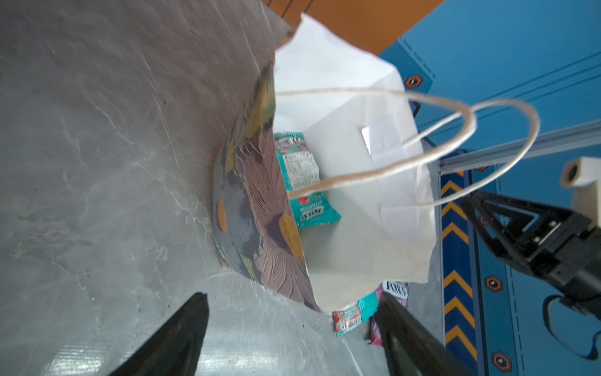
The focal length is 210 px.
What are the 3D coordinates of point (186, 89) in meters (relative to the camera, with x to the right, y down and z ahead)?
(-0.181, -0.150, 0.354)

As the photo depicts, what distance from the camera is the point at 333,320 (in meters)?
0.441

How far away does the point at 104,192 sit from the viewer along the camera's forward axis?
27.6cm

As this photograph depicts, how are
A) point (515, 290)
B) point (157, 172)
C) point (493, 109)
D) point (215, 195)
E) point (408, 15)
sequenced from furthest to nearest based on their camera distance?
1. point (515, 290)
2. point (493, 109)
3. point (408, 15)
4. point (157, 172)
5. point (215, 195)

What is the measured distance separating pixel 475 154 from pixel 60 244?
1.125 m

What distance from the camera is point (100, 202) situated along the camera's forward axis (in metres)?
0.272

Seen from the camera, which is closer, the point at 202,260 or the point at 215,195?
the point at 215,195

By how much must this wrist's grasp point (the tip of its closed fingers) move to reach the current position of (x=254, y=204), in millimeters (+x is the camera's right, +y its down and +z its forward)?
(-31, -37, 66)

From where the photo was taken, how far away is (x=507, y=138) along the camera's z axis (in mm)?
700

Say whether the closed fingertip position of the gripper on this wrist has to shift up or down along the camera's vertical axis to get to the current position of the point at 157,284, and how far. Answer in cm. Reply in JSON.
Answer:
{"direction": "down", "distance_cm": 7.9}

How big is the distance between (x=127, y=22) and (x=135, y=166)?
211 mm

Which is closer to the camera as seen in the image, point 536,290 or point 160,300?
point 160,300

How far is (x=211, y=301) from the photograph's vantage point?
32.4 cm

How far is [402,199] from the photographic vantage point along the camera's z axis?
8.97 inches

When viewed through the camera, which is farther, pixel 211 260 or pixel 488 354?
pixel 488 354

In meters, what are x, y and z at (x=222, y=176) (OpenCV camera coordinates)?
(-0.081, -0.009, 0.237)

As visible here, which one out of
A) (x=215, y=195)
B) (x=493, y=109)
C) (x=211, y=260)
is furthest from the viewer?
(x=493, y=109)

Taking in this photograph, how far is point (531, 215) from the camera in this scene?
9.82 inches

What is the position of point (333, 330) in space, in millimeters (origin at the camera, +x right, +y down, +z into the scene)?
(81, 283, 437)

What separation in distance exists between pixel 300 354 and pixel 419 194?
35.3 cm

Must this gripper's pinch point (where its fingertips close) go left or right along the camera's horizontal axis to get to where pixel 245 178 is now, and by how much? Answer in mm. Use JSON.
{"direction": "left", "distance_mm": 39}

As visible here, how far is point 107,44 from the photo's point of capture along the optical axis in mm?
304

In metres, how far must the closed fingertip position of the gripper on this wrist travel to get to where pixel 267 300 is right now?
0.313

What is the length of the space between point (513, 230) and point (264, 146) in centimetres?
33.5

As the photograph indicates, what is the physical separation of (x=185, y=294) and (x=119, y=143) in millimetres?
221

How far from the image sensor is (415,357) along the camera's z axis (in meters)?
0.068

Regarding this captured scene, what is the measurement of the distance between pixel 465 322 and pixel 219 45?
1.038 m
